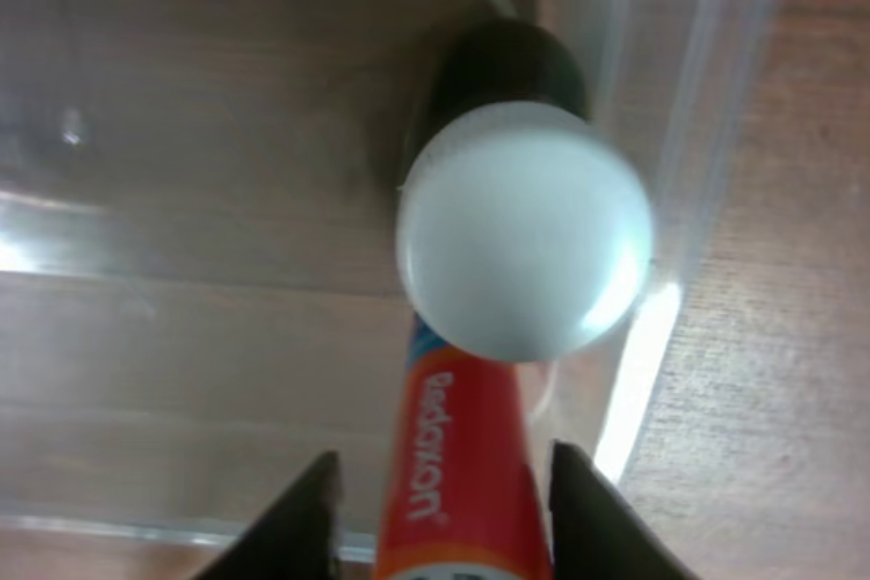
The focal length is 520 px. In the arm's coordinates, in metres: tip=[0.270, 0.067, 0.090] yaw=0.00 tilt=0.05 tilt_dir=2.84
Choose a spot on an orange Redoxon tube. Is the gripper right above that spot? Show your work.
Orange Redoxon tube: at (459, 526)
Going straight down, the gripper lands at: (440, 272)
Offset right in the picture ≈ 0.006 m
Offset up in the picture ≈ 0.012 m, after correcting for the viewing angle (in raw pixels, the point is below the landing spot)
Picture right, in the arm's axes = (cos(yaw), sin(yaw)) = (cos(0.00), sin(0.00)) = (1.000, 0.000)
Picture up, in the arm's axes = (-sin(yaw), cos(yaw)) = (0.000, 1.000)
Move = offset right × picture right + offset up × picture up = 0.006 × (1.000, 0.000) + 0.012 × (0.000, 1.000) = (0.006, 0.012) m
Goal = tip + move = (0.270, 0.067) + (0.006, 0.012) = (0.276, 0.079) m
Distance to move = √(0.006² + 0.012²) = 0.013 m
Lined up (within 0.02 m)? 0.013 < 0.02, so yes
